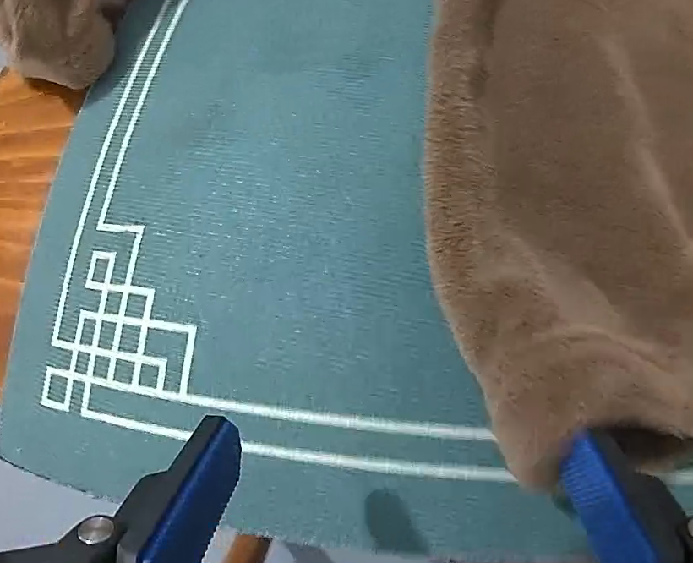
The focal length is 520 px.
larger camera distance the spot at [626, 188] or the spot at [198, 73] ... The spot at [198, 73]
the spot at [107, 401] distance to camera ... 189 millimeters
Distance (the spot at [357, 107], the green mat at [258, 183]) ... 53 millimeters
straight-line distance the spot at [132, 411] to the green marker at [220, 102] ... Green marker not visible
